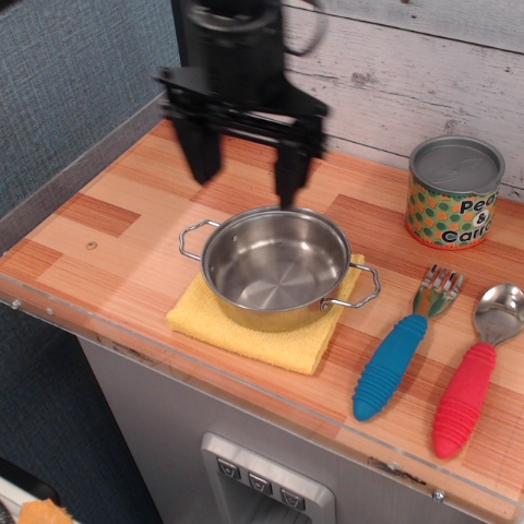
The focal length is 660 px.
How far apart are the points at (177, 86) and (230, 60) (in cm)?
4.5
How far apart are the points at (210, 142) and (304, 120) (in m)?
0.071
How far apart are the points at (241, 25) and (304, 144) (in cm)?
7.3
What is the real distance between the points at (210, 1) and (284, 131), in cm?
7.9
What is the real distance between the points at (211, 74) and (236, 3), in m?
0.045
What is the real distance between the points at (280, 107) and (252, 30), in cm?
4.5
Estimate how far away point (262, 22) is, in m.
0.325
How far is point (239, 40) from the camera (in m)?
0.329
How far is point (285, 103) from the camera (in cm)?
35.7
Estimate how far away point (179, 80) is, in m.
0.373
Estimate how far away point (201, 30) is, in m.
0.324
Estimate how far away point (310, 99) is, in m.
0.359
